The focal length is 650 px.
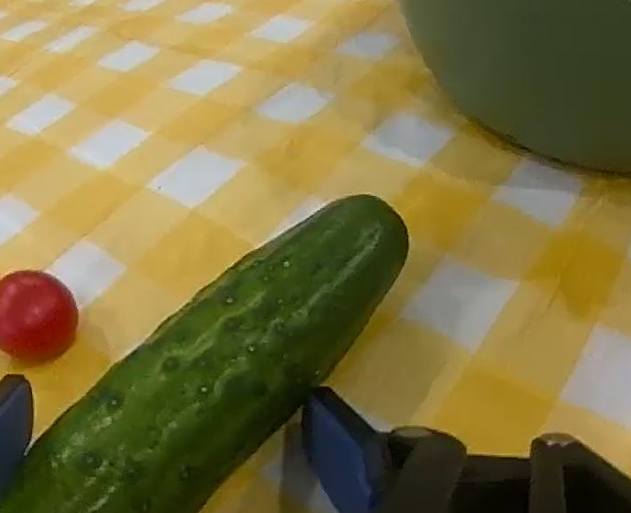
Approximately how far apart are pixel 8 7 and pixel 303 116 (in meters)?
0.30

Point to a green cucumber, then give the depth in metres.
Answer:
(224, 352), 0.139 metres

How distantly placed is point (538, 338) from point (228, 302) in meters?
0.10

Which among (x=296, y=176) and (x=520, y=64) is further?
(x=296, y=176)

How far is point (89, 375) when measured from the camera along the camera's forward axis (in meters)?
0.19

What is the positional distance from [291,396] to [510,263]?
0.319 ft

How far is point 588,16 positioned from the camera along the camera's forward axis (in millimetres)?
174

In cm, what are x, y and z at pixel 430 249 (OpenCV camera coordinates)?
(3.8, -0.2, 21.8)

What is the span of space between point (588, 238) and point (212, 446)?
156mm

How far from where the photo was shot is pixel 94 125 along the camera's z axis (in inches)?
11.49

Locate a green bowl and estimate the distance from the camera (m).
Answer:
[577, 87], 0.199 m

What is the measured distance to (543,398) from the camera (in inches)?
6.93

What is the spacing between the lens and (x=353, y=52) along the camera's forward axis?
0.32 metres

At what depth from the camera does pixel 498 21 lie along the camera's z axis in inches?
7.72

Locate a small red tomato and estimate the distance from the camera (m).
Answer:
(32, 314), 0.184 m

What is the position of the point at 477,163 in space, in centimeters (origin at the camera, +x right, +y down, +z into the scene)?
(6.3, -3.4, 24.7)

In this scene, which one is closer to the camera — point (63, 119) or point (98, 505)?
point (98, 505)

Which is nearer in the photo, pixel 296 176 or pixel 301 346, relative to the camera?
pixel 301 346

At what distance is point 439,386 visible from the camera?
181 millimetres

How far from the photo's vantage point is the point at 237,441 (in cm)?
12.5
